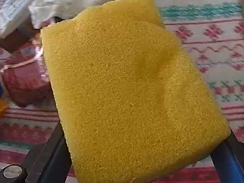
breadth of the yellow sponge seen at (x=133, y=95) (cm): 6
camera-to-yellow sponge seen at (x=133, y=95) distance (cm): 9
